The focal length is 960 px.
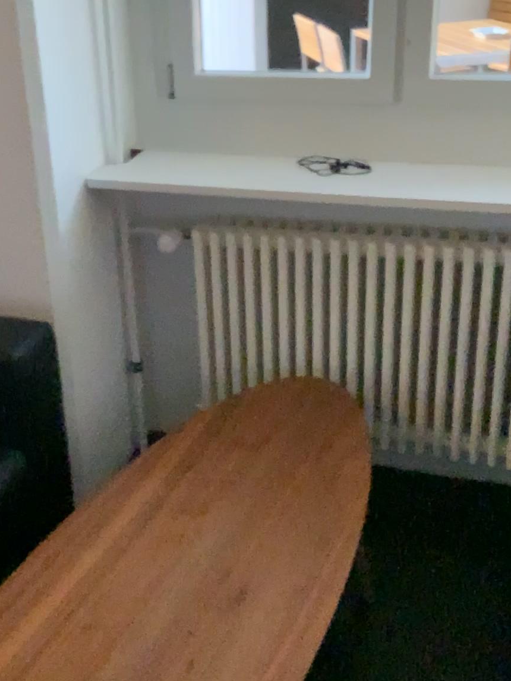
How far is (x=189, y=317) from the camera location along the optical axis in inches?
106

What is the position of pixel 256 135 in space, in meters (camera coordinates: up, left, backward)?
(0.56, 0.00, -2.58)

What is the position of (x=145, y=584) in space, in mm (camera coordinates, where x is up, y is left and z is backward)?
(-442, 200, -1737)

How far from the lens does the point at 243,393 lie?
2480 mm

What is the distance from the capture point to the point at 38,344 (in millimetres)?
2151

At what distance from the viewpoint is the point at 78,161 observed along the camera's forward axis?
91.4 inches

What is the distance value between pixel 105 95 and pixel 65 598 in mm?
1303

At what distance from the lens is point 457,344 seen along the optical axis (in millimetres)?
2468

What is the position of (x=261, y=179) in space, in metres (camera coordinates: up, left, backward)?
(0.39, -0.01, -2.31)

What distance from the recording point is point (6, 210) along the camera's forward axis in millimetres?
2258

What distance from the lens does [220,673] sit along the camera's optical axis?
60.3 inches

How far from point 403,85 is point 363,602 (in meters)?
1.27

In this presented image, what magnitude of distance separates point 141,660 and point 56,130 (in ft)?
4.04

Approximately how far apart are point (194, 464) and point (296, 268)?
64cm

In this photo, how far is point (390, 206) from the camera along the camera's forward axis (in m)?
2.27

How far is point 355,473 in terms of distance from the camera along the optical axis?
2.06 m
